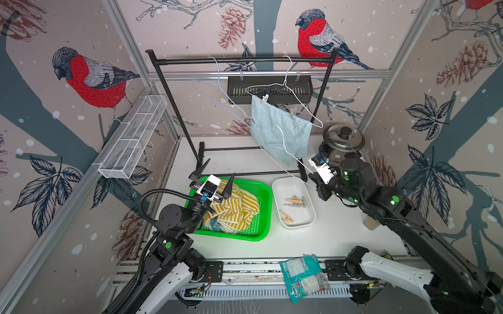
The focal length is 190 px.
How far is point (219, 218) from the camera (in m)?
0.81
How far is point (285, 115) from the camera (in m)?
0.81
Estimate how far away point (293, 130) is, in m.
0.85
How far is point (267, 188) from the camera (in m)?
0.90
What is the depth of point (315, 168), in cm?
58.0
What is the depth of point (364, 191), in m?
0.47
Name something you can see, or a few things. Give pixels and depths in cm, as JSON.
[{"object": "white clothespin right blue towel", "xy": [293, 112], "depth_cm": 76.3}, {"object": "white hanger with blue towel", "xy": [321, 125], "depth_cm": 73.2}, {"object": "beige clothespin lower yellow towel", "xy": [287, 218], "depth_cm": 87.7}, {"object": "teal patterned towel", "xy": [213, 221], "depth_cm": 86.0}]
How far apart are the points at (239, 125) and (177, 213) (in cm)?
84.7
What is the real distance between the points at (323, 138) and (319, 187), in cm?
48.9
